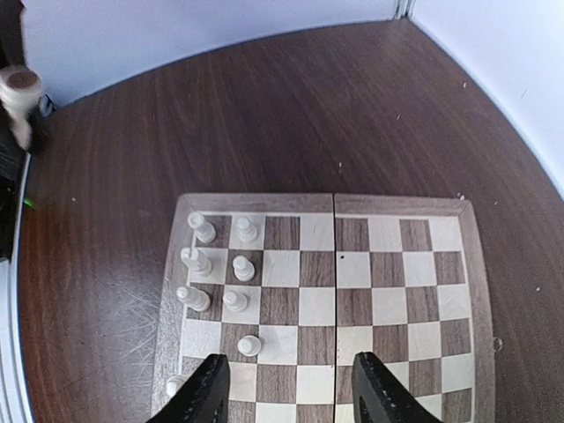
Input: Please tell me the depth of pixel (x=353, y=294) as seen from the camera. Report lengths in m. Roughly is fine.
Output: 0.23 m
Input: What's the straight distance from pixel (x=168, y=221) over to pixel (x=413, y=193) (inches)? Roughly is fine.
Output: 10 in
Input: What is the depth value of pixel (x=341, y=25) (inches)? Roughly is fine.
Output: 18 in
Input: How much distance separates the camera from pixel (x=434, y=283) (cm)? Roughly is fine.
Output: 23 cm
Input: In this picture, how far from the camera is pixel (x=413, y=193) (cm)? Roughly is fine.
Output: 29 cm
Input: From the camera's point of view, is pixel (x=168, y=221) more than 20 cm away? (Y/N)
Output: Y
